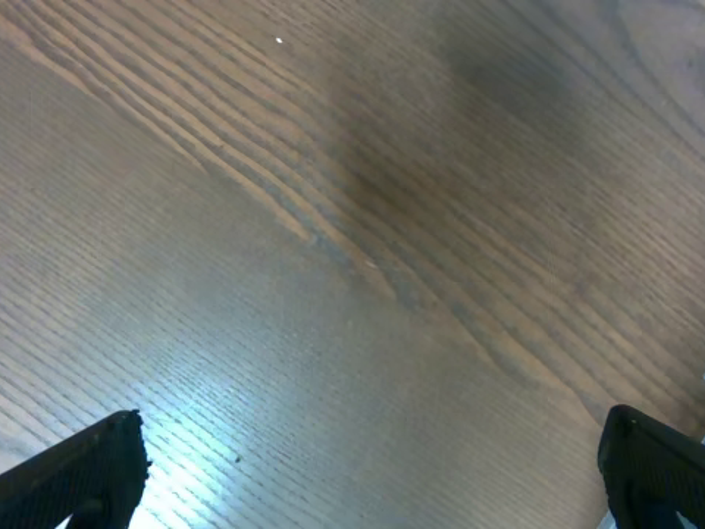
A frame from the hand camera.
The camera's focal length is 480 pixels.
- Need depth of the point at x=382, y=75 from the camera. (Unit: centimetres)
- 29.8 cm.
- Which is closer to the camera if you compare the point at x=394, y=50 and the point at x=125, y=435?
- The point at x=125, y=435.
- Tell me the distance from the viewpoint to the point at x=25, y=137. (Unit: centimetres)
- 27.8 cm.
